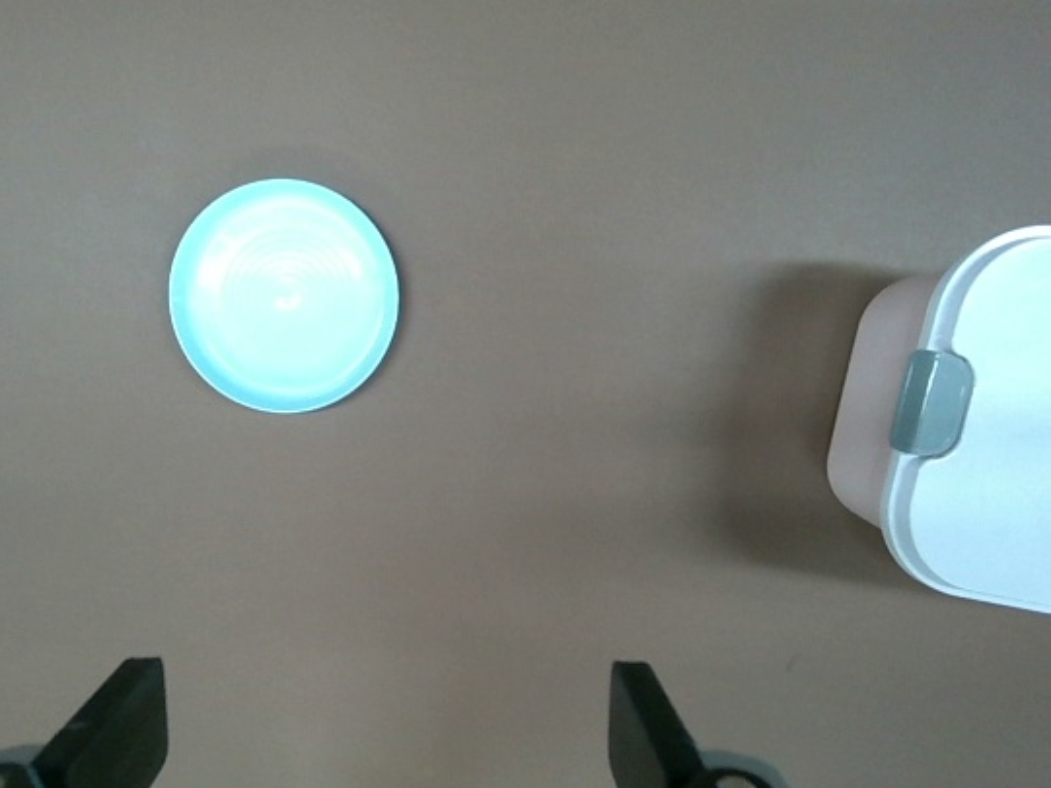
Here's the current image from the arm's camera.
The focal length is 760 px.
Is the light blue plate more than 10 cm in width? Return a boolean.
true
